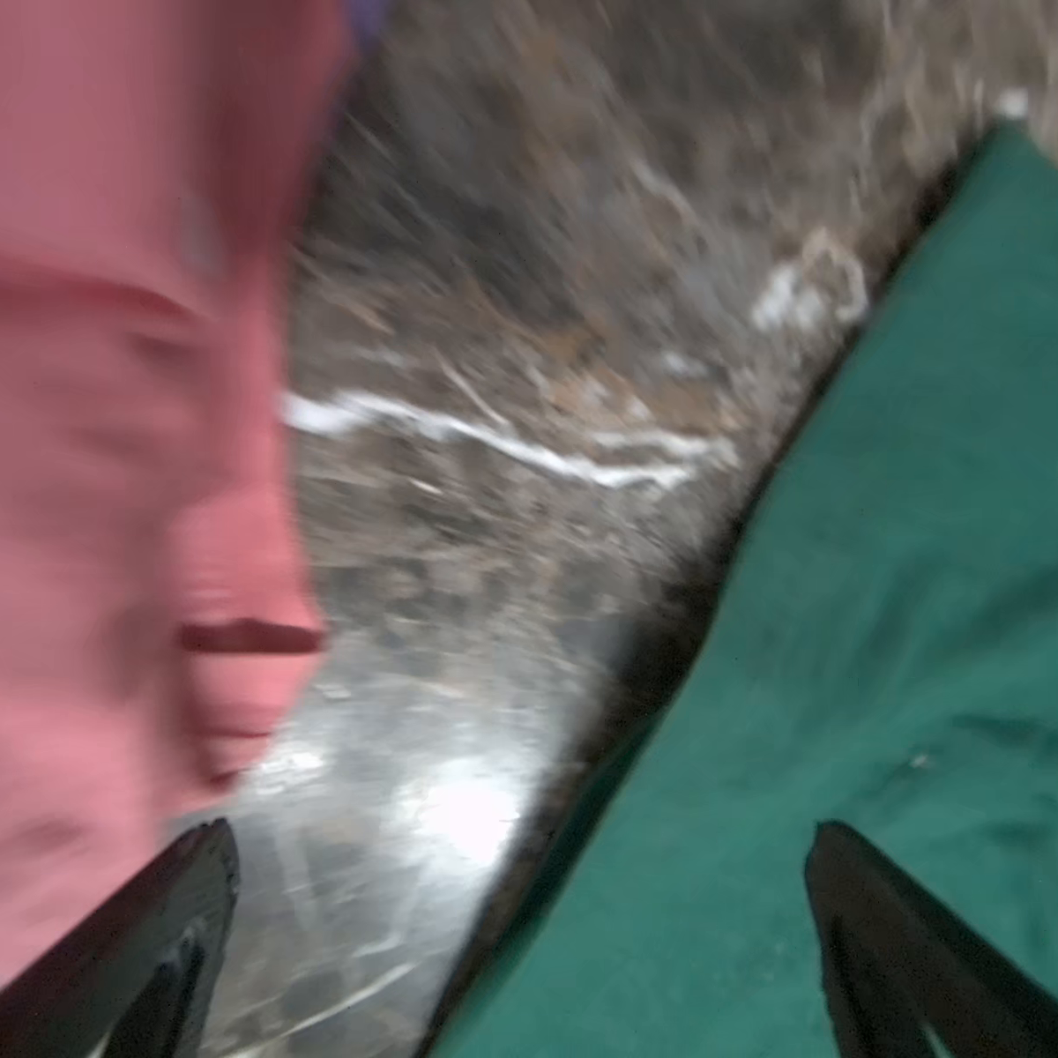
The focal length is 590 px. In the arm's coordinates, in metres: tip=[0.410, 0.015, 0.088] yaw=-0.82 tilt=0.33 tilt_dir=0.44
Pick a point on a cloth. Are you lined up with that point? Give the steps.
Cloth: at (1034, 659)
Where the gripper would land: (479, 667)
Error right in the picture ≈ 0.157 m
Error up in the picture ≈ 0.000 m
Picture right, in the arm's axes = (cos(yaw), sin(yaw)) = (cos(-0.82), sin(-0.82)) = (0.682, -0.731)
Picture up, in the arm's axes = (-sin(yaw), cos(yaw)) = (0.731, 0.682)
Move = error right · picture right + error up · picture up = 0.157 · (0.682, -0.731) + 0.000 · (0.731, 0.682) = (0.107, -0.115) m
Goal = tip + move = (0.410, 0.015) + (0.107, -0.115) = (0.517, -0.100) m
Length of the move = √(0.107² + (-0.115)²) = 0.157 m
Lined up (within 0.02 m)? 0.157 ≥ 0.02, so no
